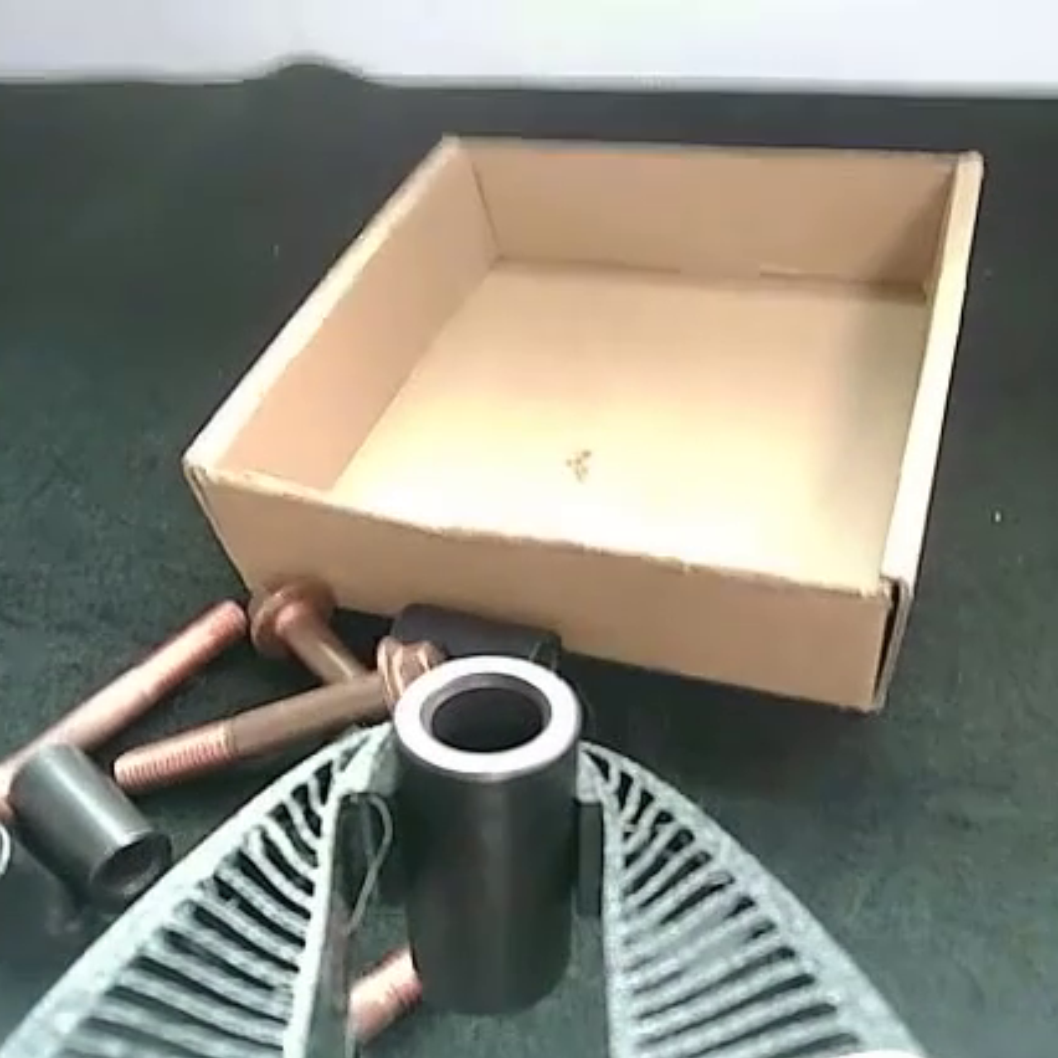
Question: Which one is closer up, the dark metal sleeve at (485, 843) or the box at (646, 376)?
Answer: dark metal sleeve

